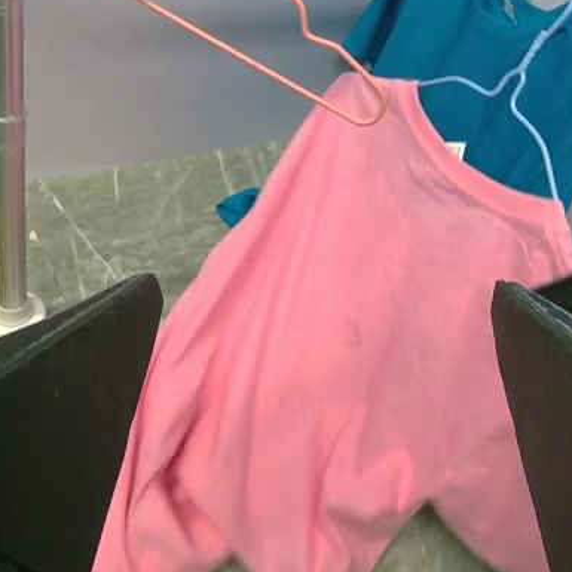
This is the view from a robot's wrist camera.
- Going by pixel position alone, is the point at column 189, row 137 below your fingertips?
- no
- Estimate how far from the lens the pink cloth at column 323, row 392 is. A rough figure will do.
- roughly 50 centimeters
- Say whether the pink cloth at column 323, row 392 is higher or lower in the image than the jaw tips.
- lower
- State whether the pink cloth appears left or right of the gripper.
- left
